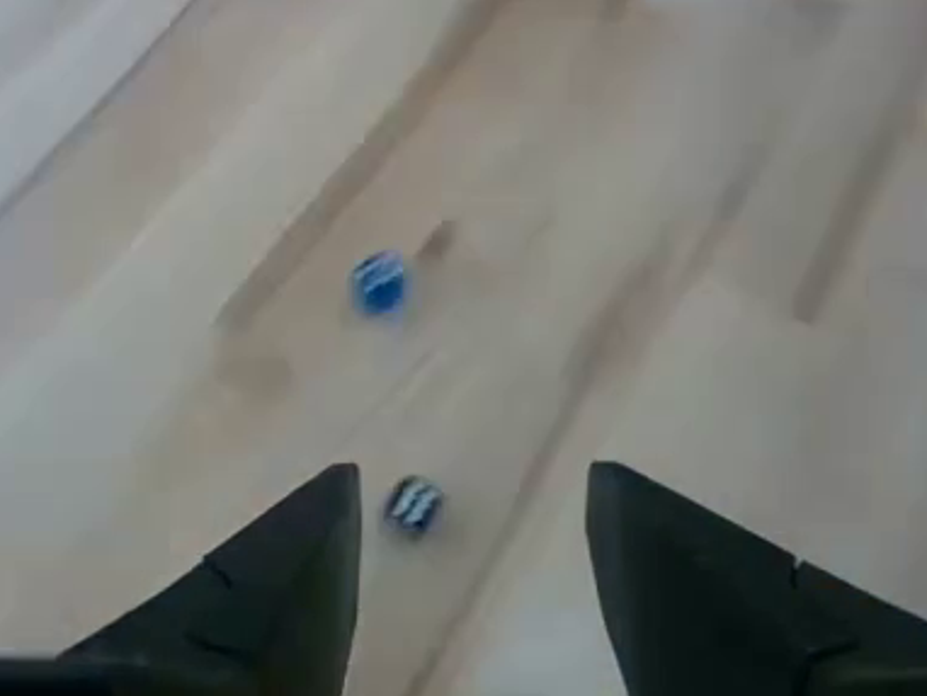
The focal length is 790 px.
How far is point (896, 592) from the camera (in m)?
0.239
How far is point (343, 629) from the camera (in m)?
0.094
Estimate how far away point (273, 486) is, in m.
0.247
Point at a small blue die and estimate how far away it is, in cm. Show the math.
Position in the image: (379, 282)
Edges: (380, 253), (380, 314)
Size in pixels = 314 - 253 = 61 px
True size ≈ 2.1 cm
Depth = focal length · true size / size in pixels = 790 · 2.1 / 61 = 27.2 cm
